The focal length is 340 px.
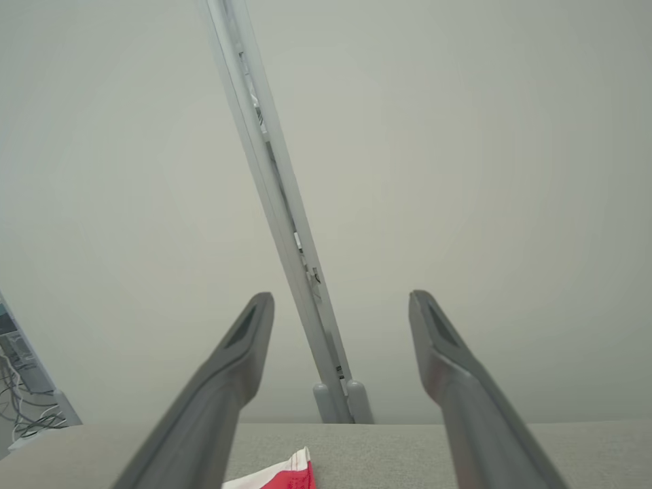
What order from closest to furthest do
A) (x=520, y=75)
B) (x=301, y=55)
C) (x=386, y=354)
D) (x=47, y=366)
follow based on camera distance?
(x=520, y=75) → (x=301, y=55) → (x=386, y=354) → (x=47, y=366)

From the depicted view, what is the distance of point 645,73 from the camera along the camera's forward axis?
370 millimetres

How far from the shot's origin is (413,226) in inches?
21.14

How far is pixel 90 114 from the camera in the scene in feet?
2.193

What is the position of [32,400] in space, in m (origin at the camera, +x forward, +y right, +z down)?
(1.492, -1.322, 0.702)

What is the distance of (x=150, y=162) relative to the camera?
661mm

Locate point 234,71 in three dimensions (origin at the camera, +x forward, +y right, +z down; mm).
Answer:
(547, -149, -282)

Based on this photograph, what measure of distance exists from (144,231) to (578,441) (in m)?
0.791

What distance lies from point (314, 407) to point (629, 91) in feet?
2.507

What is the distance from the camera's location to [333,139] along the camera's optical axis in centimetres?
53.7

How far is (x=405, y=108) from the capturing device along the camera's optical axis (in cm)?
48.4

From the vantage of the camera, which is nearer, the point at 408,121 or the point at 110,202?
the point at 408,121

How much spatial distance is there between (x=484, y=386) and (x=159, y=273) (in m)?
0.791

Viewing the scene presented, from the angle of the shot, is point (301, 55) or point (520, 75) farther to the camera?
point (301, 55)

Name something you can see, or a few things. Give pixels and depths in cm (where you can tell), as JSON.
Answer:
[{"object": "garment", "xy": [283, 476]}, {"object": "table", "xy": [616, 455], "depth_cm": 29.4}]

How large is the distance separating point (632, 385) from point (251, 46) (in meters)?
0.802

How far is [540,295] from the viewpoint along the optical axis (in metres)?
0.501

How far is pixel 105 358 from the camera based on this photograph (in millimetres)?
922
